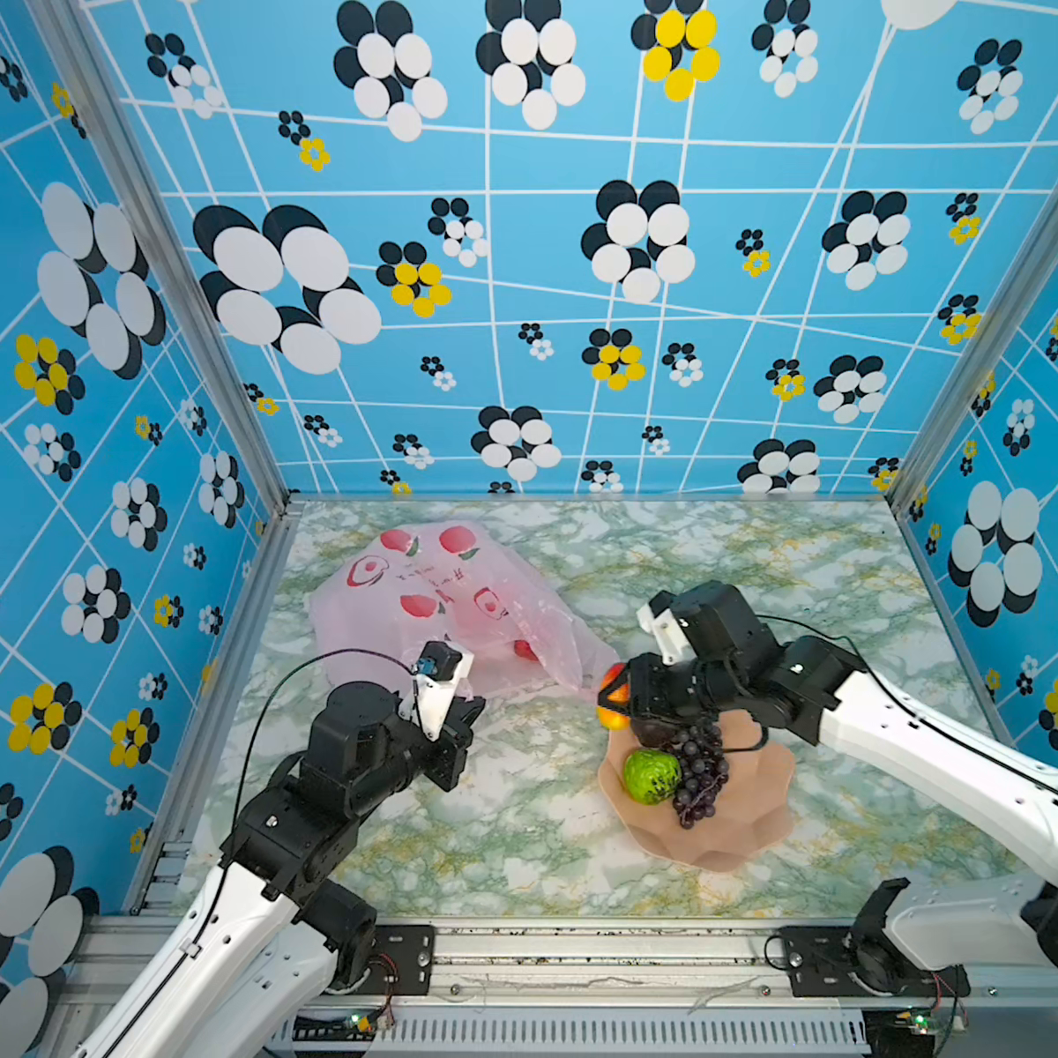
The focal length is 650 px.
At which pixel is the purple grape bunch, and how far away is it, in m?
(701, 787), 0.830 m
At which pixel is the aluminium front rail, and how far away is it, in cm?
(541, 987), 73.9 cm
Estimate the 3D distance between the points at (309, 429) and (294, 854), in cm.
82.3
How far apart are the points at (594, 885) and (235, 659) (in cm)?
65.2
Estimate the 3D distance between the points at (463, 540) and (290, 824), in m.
0.512
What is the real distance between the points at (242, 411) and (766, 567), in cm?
93.0
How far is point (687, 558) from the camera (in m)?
1.135
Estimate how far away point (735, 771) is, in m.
0.882
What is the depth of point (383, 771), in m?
0.597
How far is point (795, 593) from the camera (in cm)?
109.5
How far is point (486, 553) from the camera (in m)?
0.958
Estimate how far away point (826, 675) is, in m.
0.548
